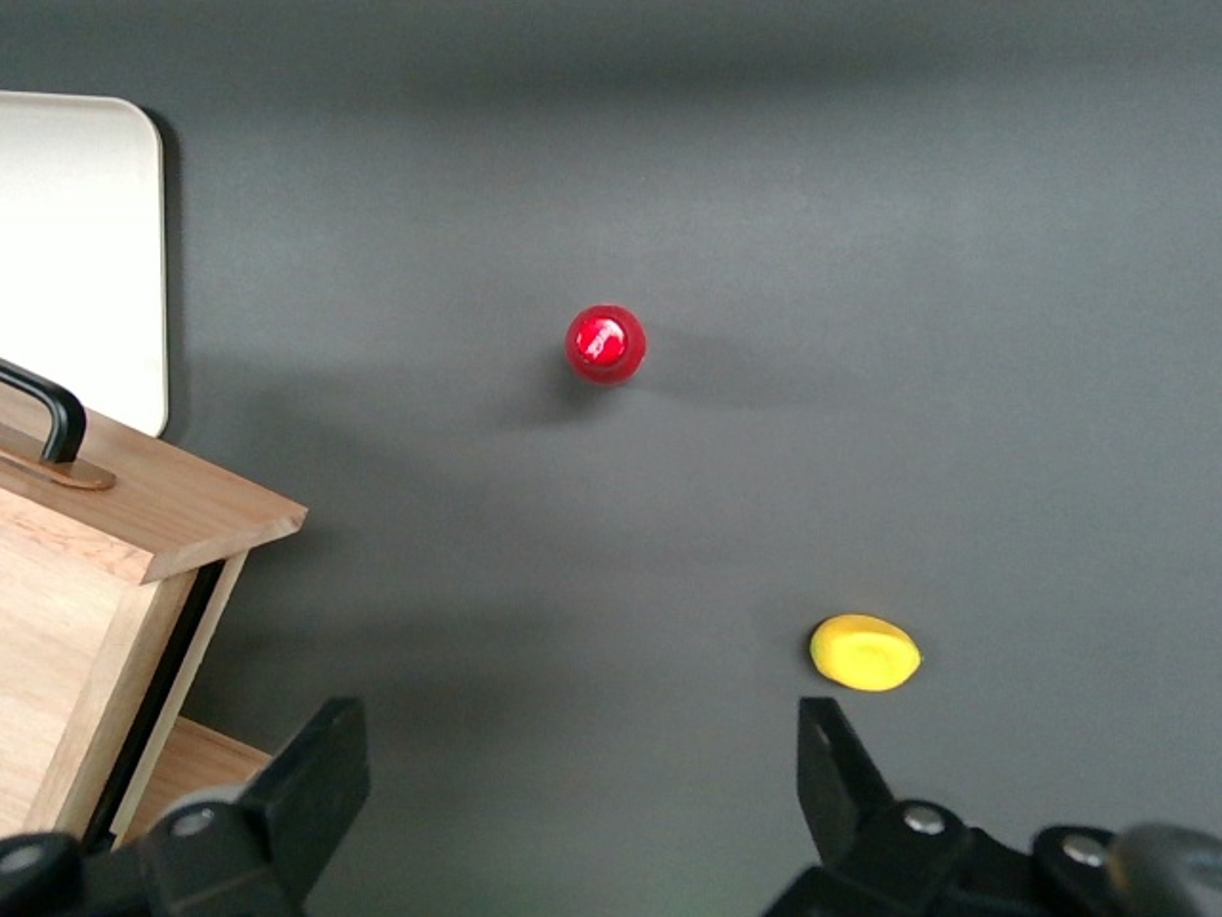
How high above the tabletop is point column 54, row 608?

About 213 mm.

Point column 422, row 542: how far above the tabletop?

About 0 mm.

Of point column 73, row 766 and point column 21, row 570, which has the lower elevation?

Point column 21, row 570.

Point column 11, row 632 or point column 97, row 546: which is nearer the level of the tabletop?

Point column 11, row 632.

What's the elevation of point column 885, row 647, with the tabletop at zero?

About 40 mm.

